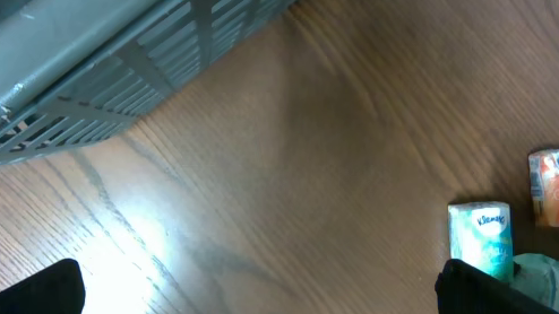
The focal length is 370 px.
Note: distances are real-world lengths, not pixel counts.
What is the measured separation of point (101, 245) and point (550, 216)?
17.15 inches

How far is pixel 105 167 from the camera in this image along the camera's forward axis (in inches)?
13.10

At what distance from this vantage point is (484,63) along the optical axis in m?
0.392

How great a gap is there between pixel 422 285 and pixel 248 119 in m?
0.243

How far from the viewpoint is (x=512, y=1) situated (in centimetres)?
39.7

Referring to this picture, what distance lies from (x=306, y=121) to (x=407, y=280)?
19.1 cm

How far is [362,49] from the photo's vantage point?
372 millimetres

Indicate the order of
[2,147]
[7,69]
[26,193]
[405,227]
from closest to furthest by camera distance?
[7,69] < [2,147] < [26,193] < [405,227]

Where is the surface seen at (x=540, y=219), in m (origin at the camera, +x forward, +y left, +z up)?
(0.385, -0.263, -0.063)

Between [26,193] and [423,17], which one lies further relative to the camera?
[423,17]

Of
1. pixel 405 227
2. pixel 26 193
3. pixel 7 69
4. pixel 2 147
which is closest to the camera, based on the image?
pixel 7 69

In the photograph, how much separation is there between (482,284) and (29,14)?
137mm

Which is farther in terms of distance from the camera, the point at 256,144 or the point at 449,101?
the point at 449,101

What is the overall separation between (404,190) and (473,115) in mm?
107

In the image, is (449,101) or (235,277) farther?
(449,101)

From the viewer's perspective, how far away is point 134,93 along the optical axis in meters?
0.216

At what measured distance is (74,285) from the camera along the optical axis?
93 mm

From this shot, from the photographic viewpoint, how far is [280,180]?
358 millimetres

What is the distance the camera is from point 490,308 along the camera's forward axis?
75 mm

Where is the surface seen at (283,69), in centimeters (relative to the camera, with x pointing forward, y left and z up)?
(35.9, -0.3, 8.6)

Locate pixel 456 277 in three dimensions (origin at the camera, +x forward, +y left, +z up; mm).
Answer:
(87, -41, -28)

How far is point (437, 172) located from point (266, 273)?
0.658ft

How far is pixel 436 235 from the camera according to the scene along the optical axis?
383mm
